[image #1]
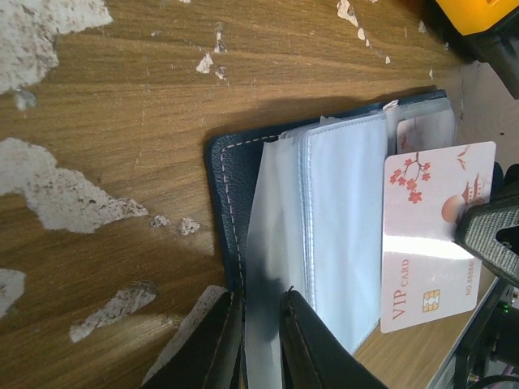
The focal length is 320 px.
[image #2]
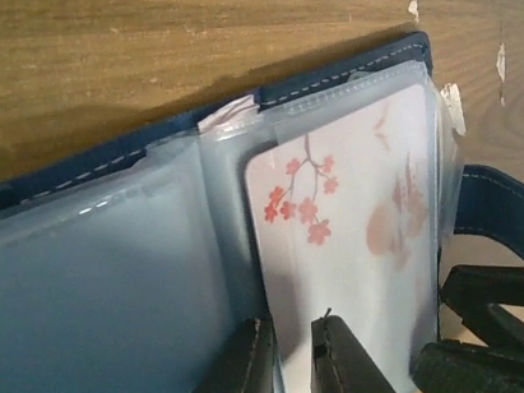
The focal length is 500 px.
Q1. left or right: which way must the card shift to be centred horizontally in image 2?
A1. left

